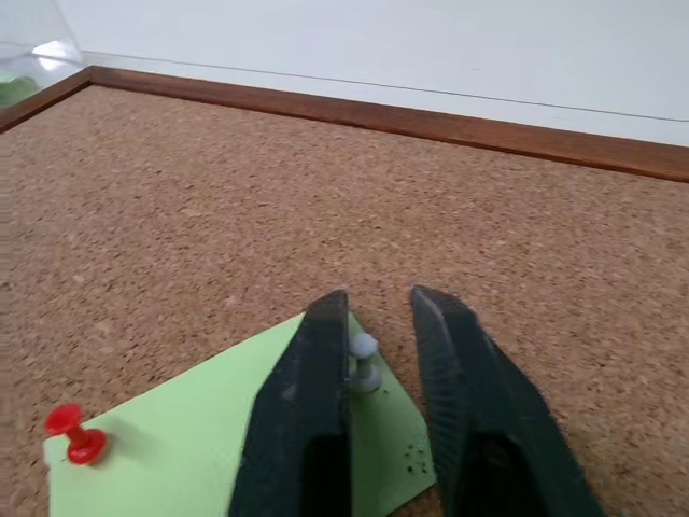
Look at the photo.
I'd like the distance from the camera to the green note seen at column 216, row 441.
roughly 9.1 cm
I'd like the distance from the camera to point column 211, row 357.
roughly 10.7 cm
Point column 173, row 409 — depth?
roughly 9.7 cm
What's the z-distance of point column 291, row 321 from the camera?
roughly 11.1 cm
